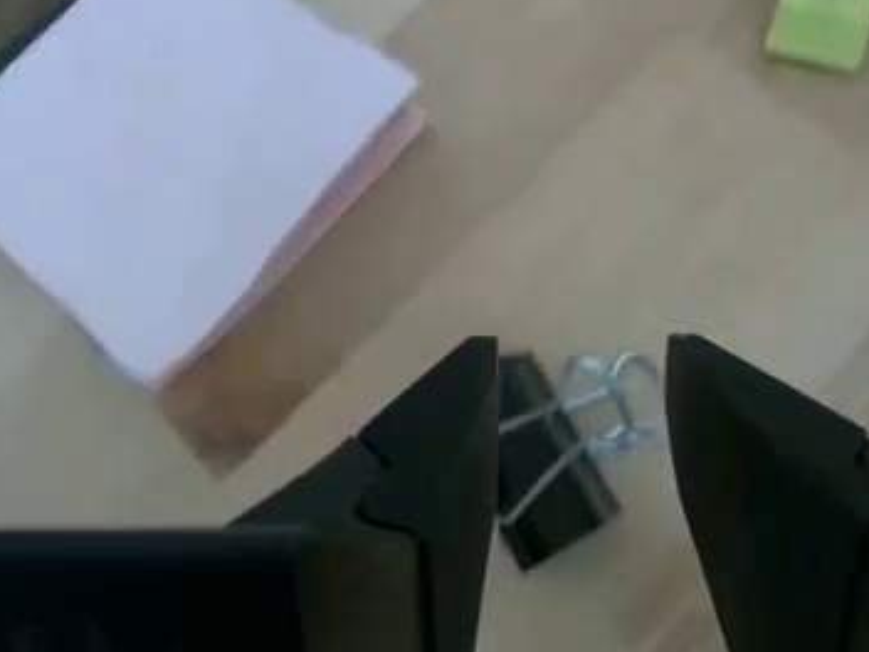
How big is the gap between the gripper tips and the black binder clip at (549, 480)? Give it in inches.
2 in
